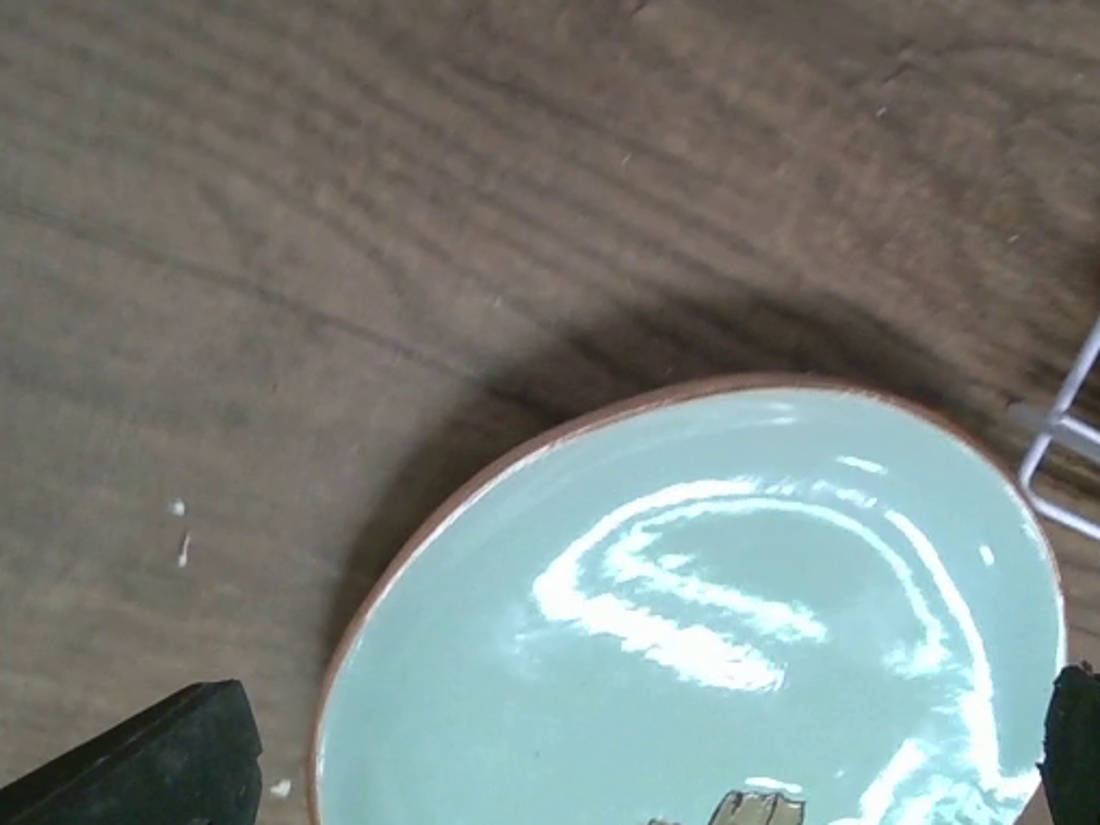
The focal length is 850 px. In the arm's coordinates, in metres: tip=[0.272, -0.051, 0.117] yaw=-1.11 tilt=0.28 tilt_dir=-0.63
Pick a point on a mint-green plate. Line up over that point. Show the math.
Mint-green plate: pixel (726, 585)
Going straight down, the gripper lands at: (543, 463)
Error right in the image: about 0.047 m
Error up in the image: about -0.043 m
Image right, in the arm's axes = (cos(yaw), sin(yaw)) = (cos(-1.11), sin(-1.11)) = (0.445, -0.896)
Image up, in the arm's axes = (-sin(yaw), cos(yaw)) = (0.896, 0.445)
Move = error right * image right + error up * image up = 0.047 * (0.445, -0.896) + (-0.043) * (0.896, 0.445) = (-0.018, -0.061) m
Goal = tip + move = (0.272, -0.051) + (-0.018, -0.061) = (0.254, -0.112) m
Length of the move = sqrt((-0.018)^2 + (-0.061)^2) = 0.064 m
Lined up before moving (within 0.02 m)? 0.064 >= 0.02, so no
